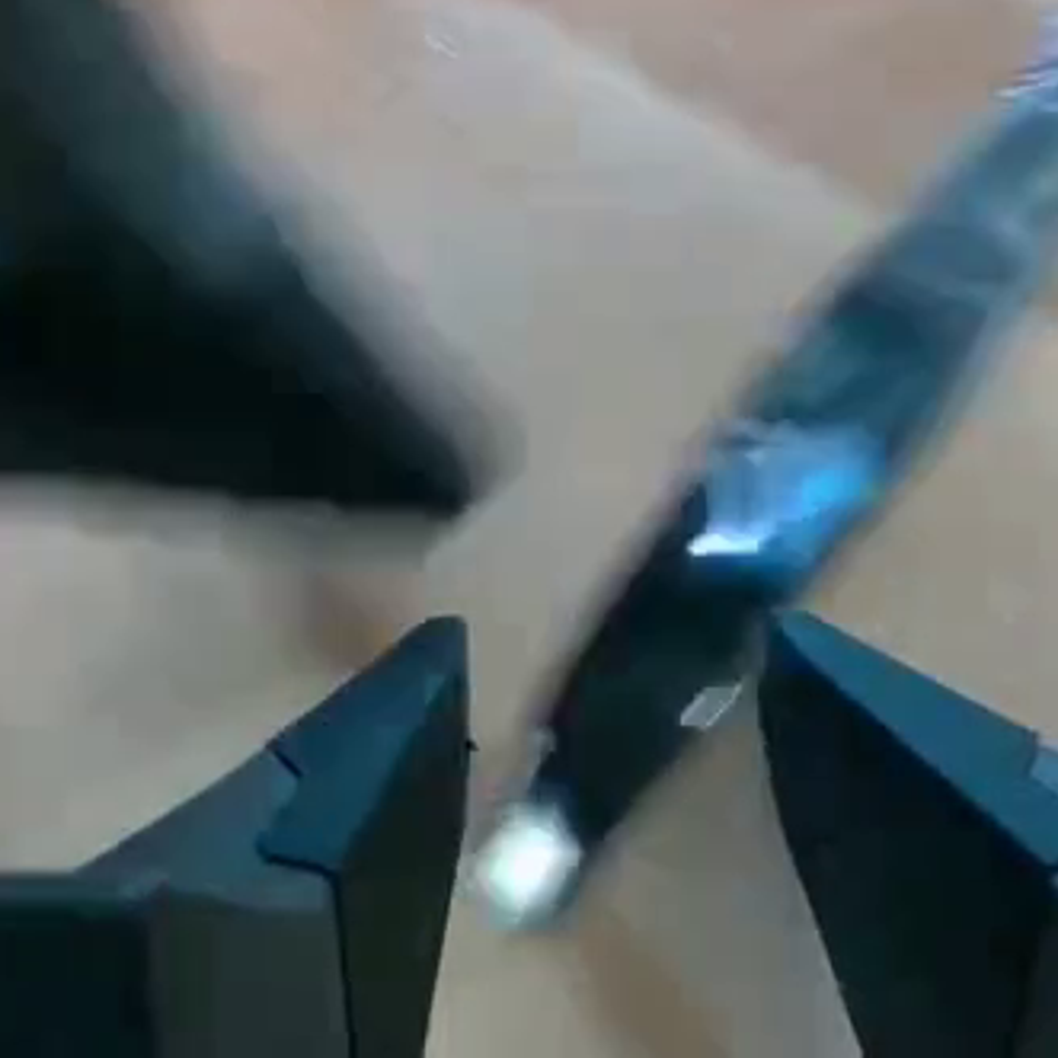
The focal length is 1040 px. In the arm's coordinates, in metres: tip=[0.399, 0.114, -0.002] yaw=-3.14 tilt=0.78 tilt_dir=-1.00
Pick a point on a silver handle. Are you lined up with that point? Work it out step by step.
Silver handle: pixel (848, 484)
Where the gripper would land if lowered vertically: (659, 672)
Offset right in the image ≈ 0.022 m
Offset up in the image ≈ 0.019 m
Image right, in the arm's axes = (cos(yaw), sin(yaw)) = (cos(-3.14), sin(-3.14)) = (-1.000, -0.002)
Image up, in the arm's axes = (-sin(yaw), cos(yaw)) = (0.002, -1.000)
Move = offset right · image right + offset up · image up = 0.022 · (-1.000, -0.002) + 0.019 · (0.002, -1.000) = (-0.022, -0.019) m
New position = tip + move = (0.399, 0.114) + (-0.022, -0.019) = (0.377, 0.095) m
Length of the move = √((-0.022)² + (-0.019)²) = 0.029 m
Lined up (within 0.02 m)? 0.029 ≥ 0.02, so no
